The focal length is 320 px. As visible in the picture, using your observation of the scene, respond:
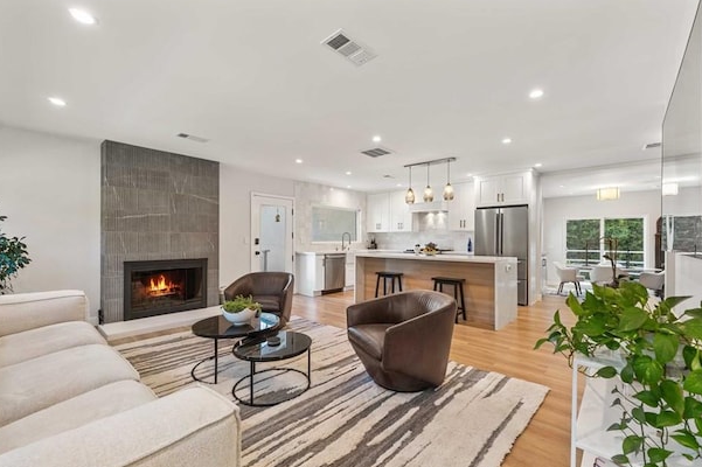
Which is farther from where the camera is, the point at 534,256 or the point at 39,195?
the point at 534,256

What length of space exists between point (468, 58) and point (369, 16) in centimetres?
83

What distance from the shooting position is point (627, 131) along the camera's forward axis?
144 inches

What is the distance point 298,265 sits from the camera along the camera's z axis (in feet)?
23.2

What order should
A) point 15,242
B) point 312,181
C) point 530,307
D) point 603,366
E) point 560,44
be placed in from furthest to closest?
point 312,181, point 530,307, point 15,242, point 560,44, point 603,366

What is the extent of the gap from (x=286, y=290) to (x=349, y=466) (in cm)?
252

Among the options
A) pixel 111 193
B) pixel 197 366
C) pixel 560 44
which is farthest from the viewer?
pixel 111 193

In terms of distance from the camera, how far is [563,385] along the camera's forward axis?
2.62 metres

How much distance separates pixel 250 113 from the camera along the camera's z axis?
3.33 meters

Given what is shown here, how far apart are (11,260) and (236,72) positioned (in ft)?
10.4

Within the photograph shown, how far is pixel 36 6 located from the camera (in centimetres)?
186

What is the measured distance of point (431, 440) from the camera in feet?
6.29

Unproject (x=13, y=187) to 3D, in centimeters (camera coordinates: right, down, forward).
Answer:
(-398, -54, 388)

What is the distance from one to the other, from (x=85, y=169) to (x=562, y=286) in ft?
29.5

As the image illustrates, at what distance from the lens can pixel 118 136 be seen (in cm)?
414

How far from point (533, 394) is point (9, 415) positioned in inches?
122

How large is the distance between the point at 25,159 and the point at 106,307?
203cm

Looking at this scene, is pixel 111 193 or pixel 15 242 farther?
pixel 111 193

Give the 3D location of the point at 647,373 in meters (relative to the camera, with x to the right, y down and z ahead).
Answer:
(0.87, 0.41, 0.92)

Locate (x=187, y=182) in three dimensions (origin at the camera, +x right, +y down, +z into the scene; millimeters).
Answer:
(-2579, -799, 5141)

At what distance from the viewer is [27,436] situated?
1190 mm

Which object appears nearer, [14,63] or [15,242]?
[14,63]

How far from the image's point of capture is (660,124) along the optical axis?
338cm
